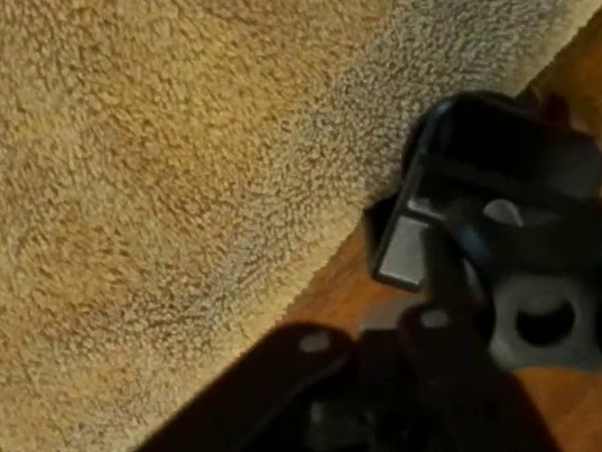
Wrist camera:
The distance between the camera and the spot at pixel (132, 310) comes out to 26.5 centimeters.
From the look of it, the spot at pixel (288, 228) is 25.9 centimeters from the camera.
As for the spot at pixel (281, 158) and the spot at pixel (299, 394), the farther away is the spot at pixel (281, 158).
